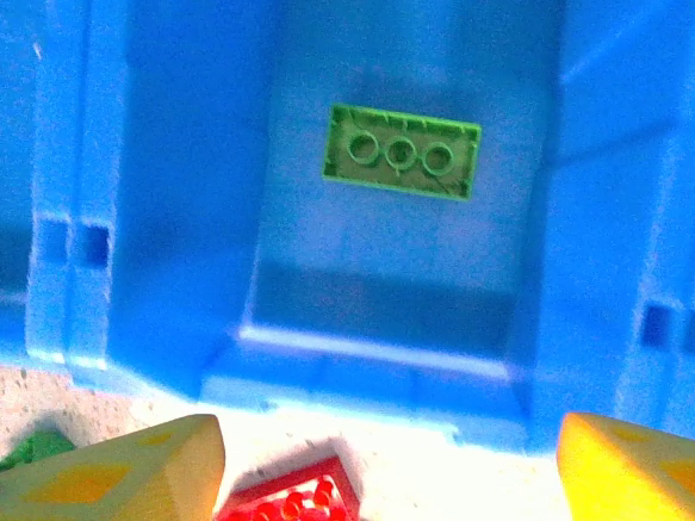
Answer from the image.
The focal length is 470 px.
Q1. To withdraw sideways from the red lego at (308, 507), should the gripper move to the left or to the right?
A. right
B. left
A1. A

Q2. Straight-line from the fingertips, is the long green lego at (383, 149) at most 70 mm away?
A. Yes
B. No
A2. B

Q3. The long green lego at (383, 149) doesn't move. Which direction in the frame, up or down, does the red lego at (308, 507) have to travel to reach it?
A. up
B. down
A3. A

Q4. Would the fingertips undershoot the level of the red lego at (308, 507) were the gripper moved 30 mm forward along its axis?
A. No
B. Yes
A4. B

